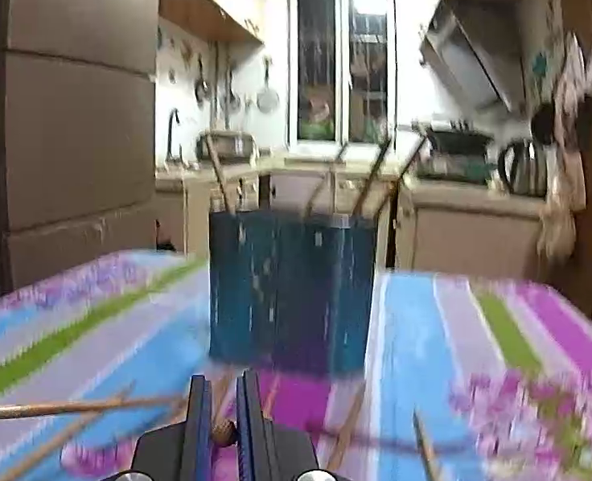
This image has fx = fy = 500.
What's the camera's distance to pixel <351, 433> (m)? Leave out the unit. 0.332
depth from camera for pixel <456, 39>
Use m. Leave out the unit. 2.263
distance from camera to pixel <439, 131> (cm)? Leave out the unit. 220.0
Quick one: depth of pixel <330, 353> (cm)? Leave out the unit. 41.8
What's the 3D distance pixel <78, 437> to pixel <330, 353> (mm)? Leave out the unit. 218
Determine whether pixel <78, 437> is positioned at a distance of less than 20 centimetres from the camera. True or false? False
